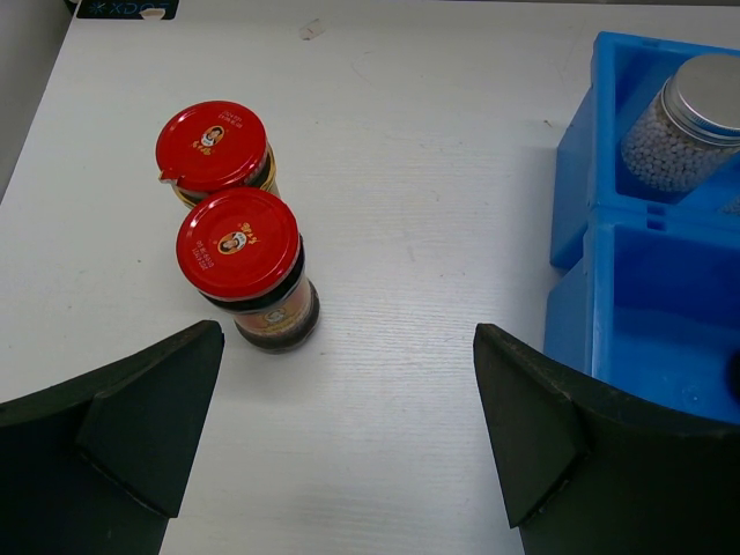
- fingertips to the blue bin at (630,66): 33.0 centimetres.
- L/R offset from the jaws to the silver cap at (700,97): 19.4 centimetres to the right.
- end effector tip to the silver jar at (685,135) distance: 24.3 centimetres.
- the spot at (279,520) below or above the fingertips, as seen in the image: Below.
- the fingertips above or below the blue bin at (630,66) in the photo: Below.
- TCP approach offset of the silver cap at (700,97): 15.9 centimetres.
